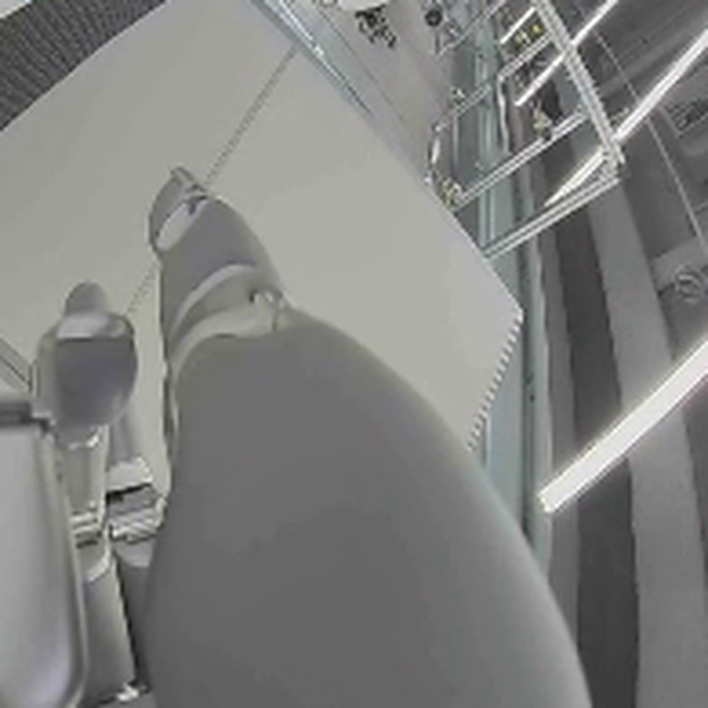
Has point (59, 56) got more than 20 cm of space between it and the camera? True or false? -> true
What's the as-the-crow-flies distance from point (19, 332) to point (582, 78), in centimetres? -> 148.0
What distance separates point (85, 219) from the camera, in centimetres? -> 92.6
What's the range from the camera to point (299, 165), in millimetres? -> 1174
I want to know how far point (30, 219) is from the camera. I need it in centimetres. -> 86.2
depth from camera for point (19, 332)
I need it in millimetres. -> 855
